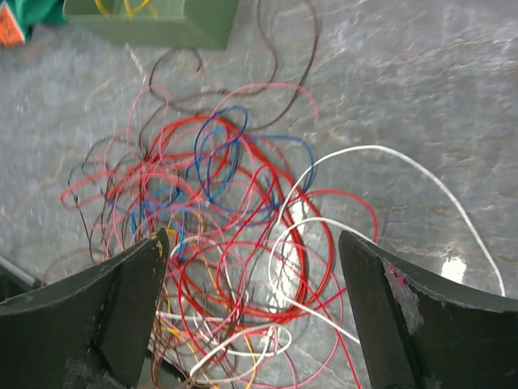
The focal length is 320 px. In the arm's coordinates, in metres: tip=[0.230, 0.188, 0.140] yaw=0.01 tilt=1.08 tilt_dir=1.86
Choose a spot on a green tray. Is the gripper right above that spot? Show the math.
Green tray: at (188, 23)
Going straight down, the gripper lands at: (325, 240)
Gap right in the image: about -0.098 m
Gap up in the image: about 0.191 m
Image right, in the arm's axes = (cos(yaw), sin(yaw)) = (cos(0.01), sin(0.01)) = (1.000, 0.010)
Image up, in the arm's axes = (-sin(yaw), cos(yaw)) = (-0.010, 1.000)
Move = gap right * image right + gap up * image up = -0.098 * (1.000, 0.010) + 0.191 * (-0.010, 1.000) = (-0.100, 0.190) m
New position = tip + move = (0.230, 0.188) + (-0.100, 0.190) = (0.130, 0.378) m
Distance to move = sqrt((-0.100)^2 + 0.190^2) = 0.215 m
Lined up (within 0.02 m)? 0.215 >= 0.02, so no
